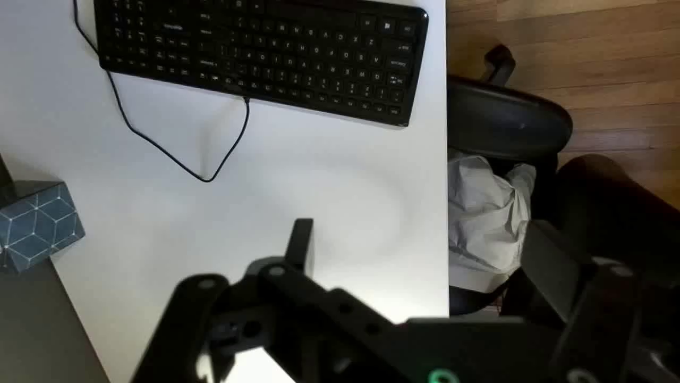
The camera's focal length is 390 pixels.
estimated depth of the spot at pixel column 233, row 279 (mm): 694
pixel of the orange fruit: No orange fruit in this image.
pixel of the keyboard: column 255, row 53
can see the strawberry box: False.
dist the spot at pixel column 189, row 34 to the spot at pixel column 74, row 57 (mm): 208
